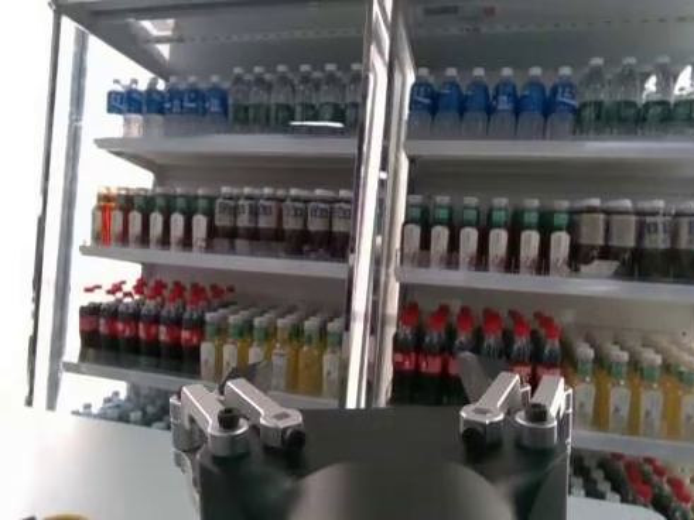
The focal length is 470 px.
camera depth of the spot at x=21, y=483: 0.58 m
distance the spot at x=77, y=359 to the spot at x=143, y=441: 0.89 m
Distance (the spot at x=21, y=483, the spot at x=417, y=386): 0.86 m
the spot at x=424, y=207 camera range: 1.24 m
farther from lens, the spot at x=417, y=386 or the spot at x=127, y=362: the spot at x=127, y=362
distance from camera to the spot at x=143, y=441: 0.73 m
depth reading for the spot at x=544, y=168: 1.33 m
the spot at x=77, y=359 depth estimate: 1.45 m
